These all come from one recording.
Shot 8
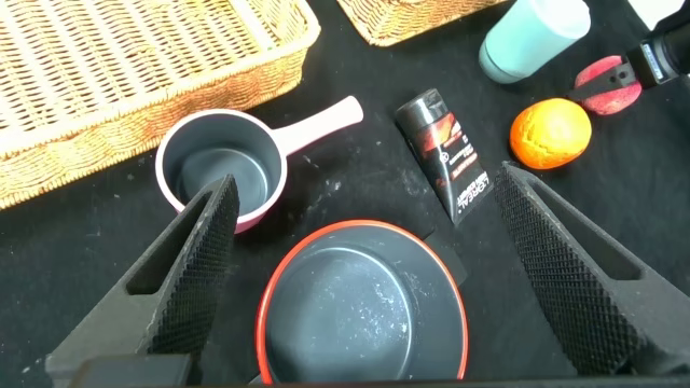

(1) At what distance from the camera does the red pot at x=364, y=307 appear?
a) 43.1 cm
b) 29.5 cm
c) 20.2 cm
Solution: b
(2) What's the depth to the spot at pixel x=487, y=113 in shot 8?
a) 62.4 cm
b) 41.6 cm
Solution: b
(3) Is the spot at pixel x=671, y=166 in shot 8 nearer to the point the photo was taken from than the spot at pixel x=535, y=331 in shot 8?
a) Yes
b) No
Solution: b
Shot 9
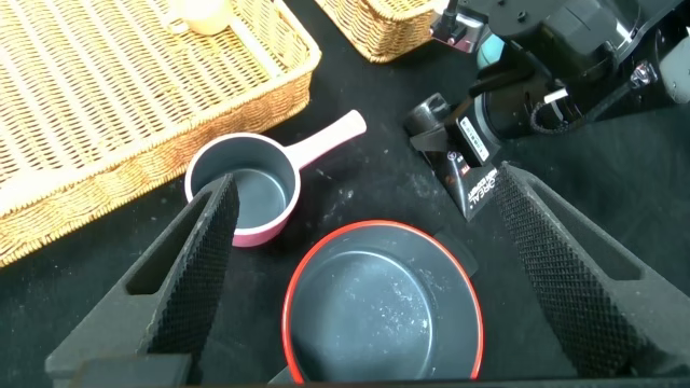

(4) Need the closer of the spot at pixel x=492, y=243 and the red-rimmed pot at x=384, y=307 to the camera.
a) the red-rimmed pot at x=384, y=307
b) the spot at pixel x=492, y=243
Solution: a
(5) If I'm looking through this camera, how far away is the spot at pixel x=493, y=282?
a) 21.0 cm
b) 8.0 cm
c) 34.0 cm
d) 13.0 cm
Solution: c
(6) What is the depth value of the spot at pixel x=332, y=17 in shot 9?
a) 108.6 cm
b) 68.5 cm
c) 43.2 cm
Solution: c
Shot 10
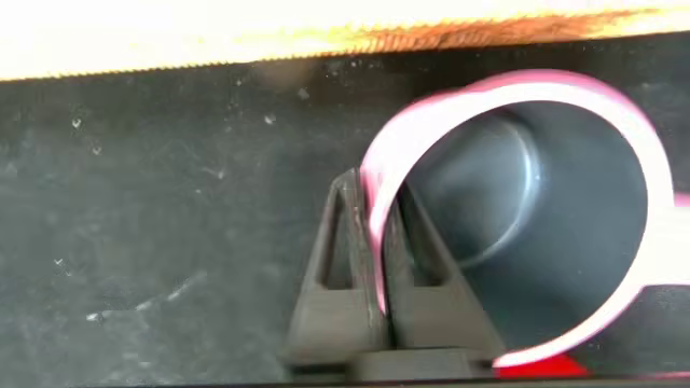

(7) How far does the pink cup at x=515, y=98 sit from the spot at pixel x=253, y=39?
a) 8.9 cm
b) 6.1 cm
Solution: a
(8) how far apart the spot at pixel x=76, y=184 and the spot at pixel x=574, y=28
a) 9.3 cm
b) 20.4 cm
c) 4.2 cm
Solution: b
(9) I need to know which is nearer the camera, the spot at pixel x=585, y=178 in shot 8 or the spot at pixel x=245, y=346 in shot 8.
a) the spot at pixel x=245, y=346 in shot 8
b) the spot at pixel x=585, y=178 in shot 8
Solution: a
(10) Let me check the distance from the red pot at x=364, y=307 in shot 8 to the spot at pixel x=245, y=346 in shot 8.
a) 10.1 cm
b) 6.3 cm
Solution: a
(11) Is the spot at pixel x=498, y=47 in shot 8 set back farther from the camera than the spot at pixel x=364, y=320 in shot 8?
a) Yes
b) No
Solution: a
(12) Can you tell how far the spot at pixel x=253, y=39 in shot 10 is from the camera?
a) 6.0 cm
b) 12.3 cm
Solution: b
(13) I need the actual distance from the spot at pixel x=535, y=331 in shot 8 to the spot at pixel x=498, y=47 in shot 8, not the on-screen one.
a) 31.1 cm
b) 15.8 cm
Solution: a
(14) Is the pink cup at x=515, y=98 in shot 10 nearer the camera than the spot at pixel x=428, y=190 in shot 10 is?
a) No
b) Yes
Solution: b
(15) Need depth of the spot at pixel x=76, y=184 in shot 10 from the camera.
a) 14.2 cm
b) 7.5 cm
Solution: a
